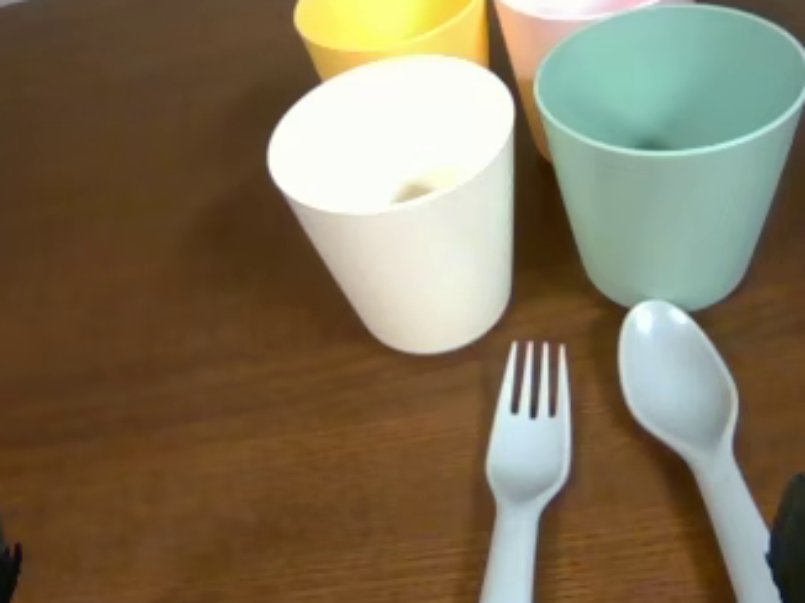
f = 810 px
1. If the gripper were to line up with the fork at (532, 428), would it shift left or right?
Should be right.
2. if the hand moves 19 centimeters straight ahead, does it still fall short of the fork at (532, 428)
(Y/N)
N
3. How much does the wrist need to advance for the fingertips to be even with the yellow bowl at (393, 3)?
Estimated 28.4 centimeters.
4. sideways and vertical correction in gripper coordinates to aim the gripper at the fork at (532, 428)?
It's 4.2 centimeters right and 9.4 centimeters down.
